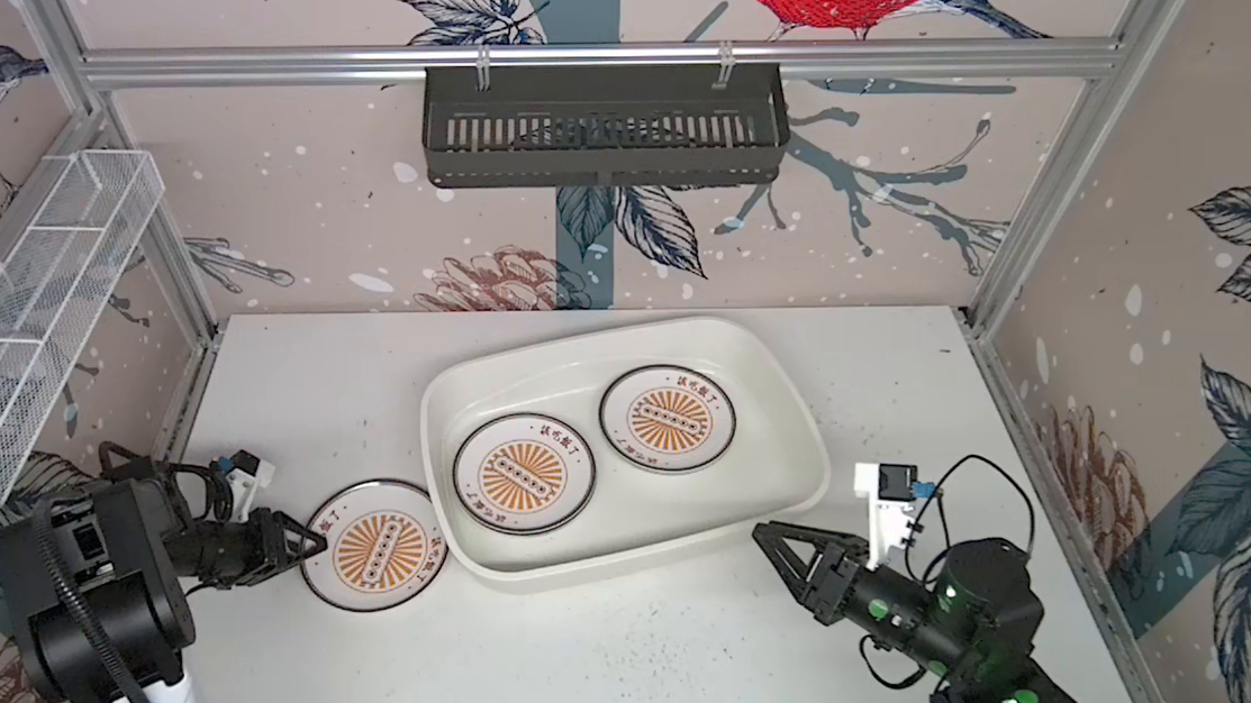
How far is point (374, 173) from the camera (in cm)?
109.2
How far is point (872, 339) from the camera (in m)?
1.208
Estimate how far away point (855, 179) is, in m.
1.102
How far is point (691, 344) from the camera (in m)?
1.089
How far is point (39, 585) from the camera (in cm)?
53.6
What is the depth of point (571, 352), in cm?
107.8
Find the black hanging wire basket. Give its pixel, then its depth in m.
(483, 125), 0.954 m
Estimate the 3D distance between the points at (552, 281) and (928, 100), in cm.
55.3
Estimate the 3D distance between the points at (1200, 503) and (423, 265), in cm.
98.3
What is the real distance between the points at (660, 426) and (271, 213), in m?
0.605
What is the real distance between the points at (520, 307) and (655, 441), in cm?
33.9
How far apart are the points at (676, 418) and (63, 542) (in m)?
0.730
